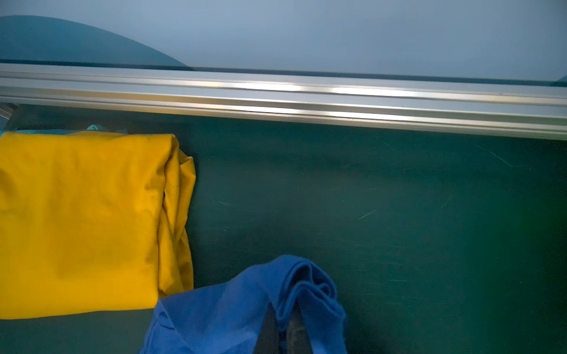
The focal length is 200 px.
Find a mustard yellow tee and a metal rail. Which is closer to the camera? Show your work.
Mustard yellow tee: at (95, 191), depth ≈ 22.1 cm
Metal rail: at (453, 107), depth ≈ 19.6 cm
Depths: 19.6 < 22.1
Closer: metal rail
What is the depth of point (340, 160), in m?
0.262
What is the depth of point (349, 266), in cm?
22.8
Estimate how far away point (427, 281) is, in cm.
21.8
